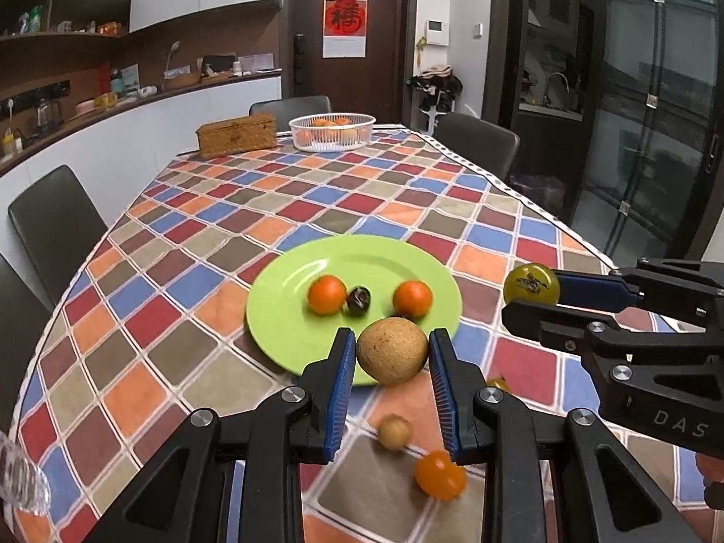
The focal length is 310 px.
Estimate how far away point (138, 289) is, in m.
0.32
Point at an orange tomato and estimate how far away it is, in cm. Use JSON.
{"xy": [439, 474], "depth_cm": 16.0}
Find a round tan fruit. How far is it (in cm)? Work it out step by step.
Location: (393, 357)
Edges: (367, 373), (419, 326)
Size in pixels = sqrt((419 - 367)**2 + (373 - 326)**2) = 70 px
Real size ~ 2.8 cm
Depth = focal length * real size / size in pixels = 310 * 2.8 / 70 = 12.4 cm
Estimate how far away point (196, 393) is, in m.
0.22
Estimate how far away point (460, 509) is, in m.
0.16
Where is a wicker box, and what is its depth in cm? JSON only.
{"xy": [236, 135], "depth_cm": 80.4}
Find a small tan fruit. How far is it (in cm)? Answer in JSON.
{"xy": [395, 433], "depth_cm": 19.1}
